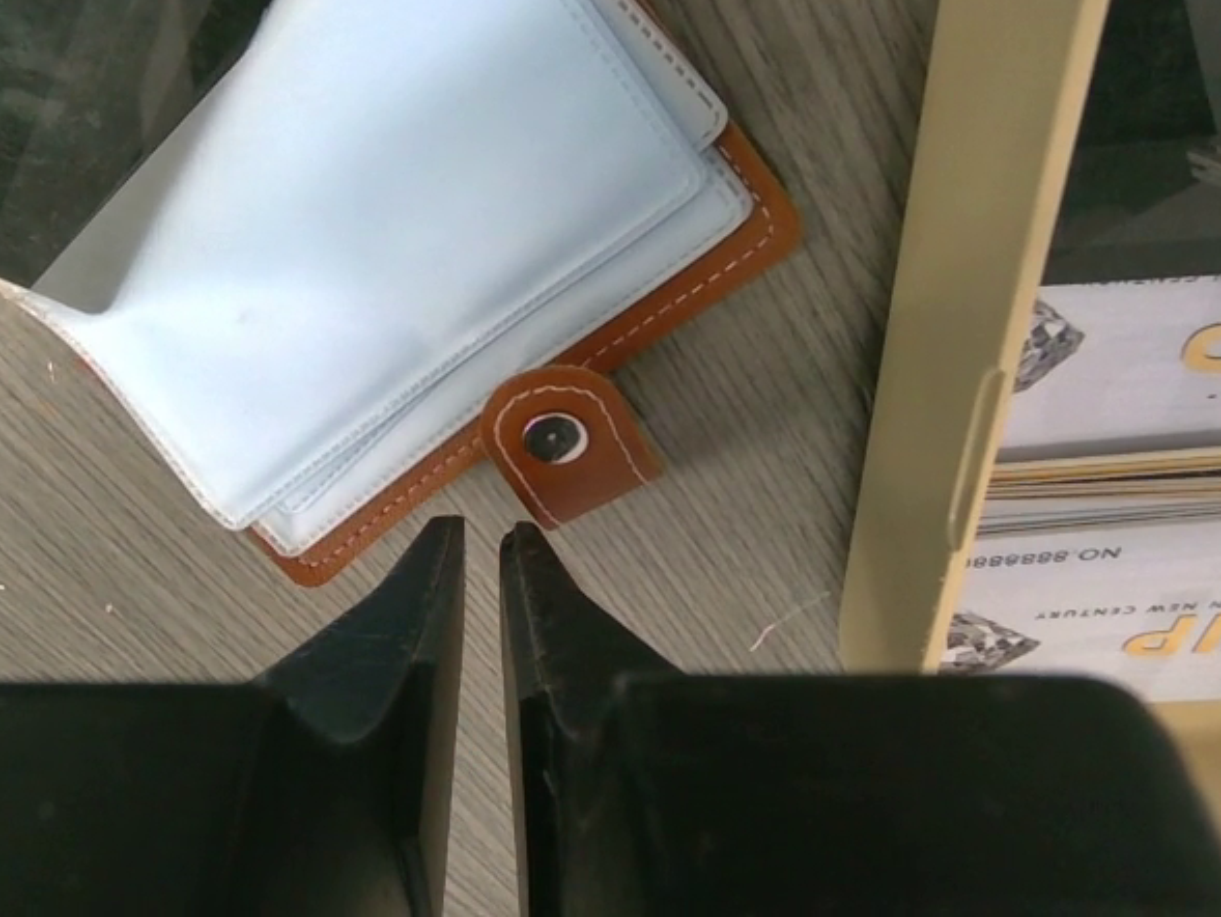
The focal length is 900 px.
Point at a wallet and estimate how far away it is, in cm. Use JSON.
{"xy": [452, 191], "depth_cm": 12.1}
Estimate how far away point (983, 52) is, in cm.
9.5
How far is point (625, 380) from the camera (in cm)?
14.8
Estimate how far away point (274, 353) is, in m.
0.14
